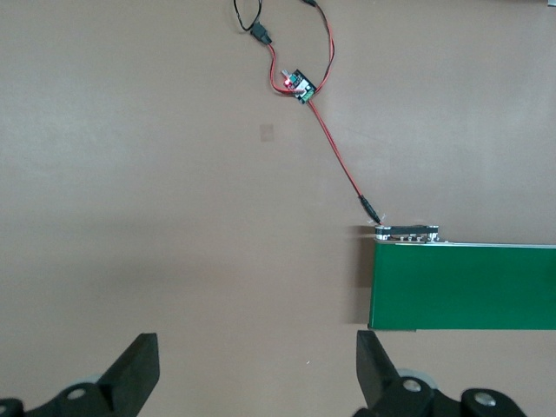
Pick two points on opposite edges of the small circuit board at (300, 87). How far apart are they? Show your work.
True size ~ 6.6 cm
Edge pixels: (283, 70), (310, 97)
Size in the image = sqrt((310 - 283)**2 + (97 - 70)**2) = 38 px
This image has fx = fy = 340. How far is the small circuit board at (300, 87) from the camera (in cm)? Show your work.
Depth = focal length * true size / size in the image = 340 * 6.6 / 38 = 59.1 cm
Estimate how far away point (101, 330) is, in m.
0.616
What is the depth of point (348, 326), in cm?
64.3
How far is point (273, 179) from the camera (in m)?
0.600
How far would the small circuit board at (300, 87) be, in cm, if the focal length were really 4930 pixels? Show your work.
Depth = focal length * true size / size in the image = 4930 * 6.6 / 38 = 856.3 cm
